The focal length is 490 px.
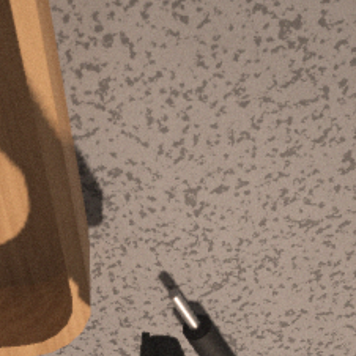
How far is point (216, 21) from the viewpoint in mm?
126

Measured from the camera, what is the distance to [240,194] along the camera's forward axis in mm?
153

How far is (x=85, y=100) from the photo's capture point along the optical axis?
0.424ft

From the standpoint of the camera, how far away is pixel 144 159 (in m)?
0.142

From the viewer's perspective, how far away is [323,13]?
0.426 feet

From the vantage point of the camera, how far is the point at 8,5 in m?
0.110

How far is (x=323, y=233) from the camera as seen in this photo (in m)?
0.166

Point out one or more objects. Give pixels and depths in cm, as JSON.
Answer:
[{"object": "plug", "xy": [213, 350], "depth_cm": 17.2}]
